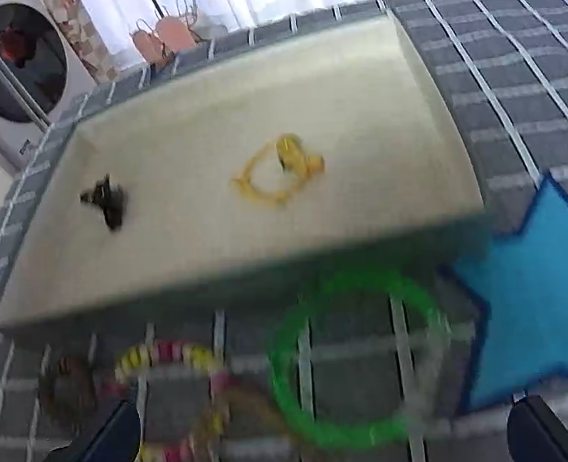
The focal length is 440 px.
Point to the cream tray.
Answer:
(227, 258)

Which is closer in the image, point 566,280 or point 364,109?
point 566,280

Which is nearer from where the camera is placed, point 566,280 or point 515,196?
point 566,280

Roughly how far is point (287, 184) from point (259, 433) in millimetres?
139

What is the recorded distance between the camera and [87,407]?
199 millimetres

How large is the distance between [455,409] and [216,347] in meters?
0.11

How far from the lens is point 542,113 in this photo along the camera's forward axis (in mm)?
228

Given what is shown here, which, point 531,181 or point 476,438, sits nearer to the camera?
point 476,438

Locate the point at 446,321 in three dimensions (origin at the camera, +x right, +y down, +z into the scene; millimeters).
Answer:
(68, 37, 172)

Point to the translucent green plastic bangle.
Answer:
(355, 357)

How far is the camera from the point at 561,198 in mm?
189

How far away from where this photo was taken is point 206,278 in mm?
189

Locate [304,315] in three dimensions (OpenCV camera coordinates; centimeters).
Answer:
(0.9, 3.9, 19.8)

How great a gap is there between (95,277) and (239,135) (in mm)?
136

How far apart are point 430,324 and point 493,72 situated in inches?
7.67

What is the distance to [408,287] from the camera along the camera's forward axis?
184 millimetres

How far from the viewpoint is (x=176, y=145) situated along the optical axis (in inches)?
12.72

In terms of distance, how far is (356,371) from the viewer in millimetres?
173

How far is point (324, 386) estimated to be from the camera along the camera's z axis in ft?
0.57
